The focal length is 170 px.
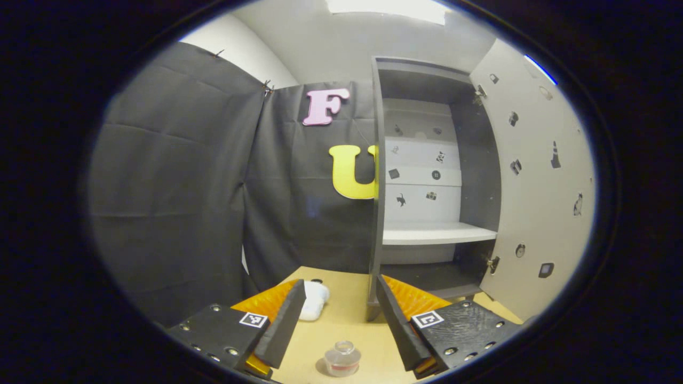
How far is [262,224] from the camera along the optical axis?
37.05 inches

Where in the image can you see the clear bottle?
(342,360)

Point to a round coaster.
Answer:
(320, 366)

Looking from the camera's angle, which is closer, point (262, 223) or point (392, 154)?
point (392, 154)

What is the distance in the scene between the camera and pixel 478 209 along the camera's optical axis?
1.570ft

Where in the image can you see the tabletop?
(341, 325)

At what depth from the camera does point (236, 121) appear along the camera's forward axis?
85.2 cm

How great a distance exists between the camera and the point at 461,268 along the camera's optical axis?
499 mm

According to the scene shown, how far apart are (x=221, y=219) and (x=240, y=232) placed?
169 mm

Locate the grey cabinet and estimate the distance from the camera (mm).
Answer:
(427,176), 638 mm

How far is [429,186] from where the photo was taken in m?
0.637

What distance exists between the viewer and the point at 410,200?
64.7cm

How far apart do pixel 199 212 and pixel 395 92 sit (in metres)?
1.144

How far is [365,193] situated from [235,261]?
88.9 centimetres

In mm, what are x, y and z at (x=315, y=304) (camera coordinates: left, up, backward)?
(81, -397, -437)

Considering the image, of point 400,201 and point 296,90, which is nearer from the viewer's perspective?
point 400,201

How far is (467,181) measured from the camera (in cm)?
56.4

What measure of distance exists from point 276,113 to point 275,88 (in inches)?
17.70

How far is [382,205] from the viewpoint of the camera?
1.227 feet

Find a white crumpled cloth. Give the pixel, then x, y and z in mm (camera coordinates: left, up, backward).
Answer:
[314, 299], at (87, -384, -452)

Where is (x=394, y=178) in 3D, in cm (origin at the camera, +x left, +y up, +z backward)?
(-21.3, 7.3, -65.8)

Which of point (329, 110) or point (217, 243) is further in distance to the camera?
point (329, 110)
